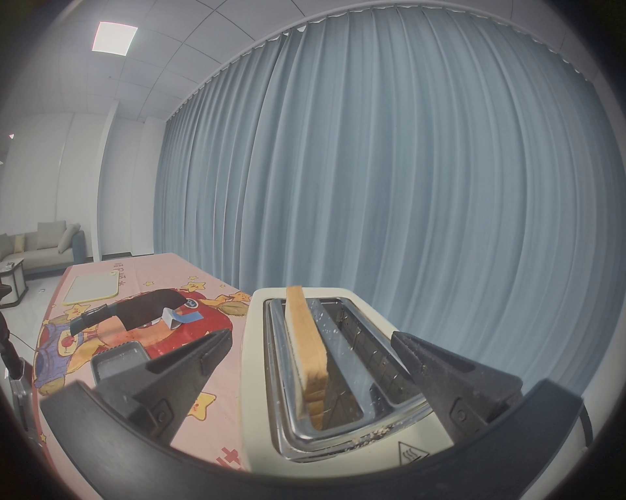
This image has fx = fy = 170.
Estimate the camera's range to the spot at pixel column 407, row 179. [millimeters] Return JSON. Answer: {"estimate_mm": 672}
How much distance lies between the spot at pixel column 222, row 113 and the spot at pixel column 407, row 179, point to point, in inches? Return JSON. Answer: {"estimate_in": 70.2}
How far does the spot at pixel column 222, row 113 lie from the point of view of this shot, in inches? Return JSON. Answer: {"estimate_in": 50.2}
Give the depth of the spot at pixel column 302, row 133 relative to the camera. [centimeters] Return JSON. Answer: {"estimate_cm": 88.4}
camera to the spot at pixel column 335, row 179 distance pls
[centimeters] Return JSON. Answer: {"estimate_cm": 82.7}
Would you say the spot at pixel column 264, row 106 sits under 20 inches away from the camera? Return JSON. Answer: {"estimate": false}
